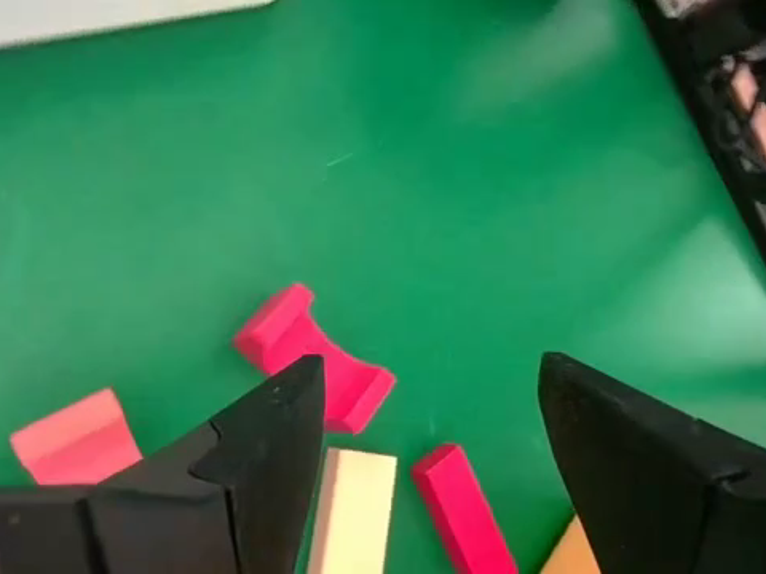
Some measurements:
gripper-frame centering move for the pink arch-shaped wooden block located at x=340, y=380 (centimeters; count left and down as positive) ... [+2.8, +5.7]
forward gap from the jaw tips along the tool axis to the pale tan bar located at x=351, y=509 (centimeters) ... 7.9
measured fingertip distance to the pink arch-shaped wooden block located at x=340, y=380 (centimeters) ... 11.8
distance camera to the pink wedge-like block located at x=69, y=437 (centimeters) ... 15.9
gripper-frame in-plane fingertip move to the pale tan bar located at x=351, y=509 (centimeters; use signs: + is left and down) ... [+2.4, +10.7]
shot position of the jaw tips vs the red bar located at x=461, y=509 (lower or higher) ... higher
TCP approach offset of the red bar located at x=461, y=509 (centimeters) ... 10.0
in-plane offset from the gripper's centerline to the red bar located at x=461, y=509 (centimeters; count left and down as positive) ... [-2.7, +12.6]
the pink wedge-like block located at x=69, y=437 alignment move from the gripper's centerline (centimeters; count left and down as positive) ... [+10.8, +4.2]
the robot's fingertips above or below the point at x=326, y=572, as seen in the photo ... above
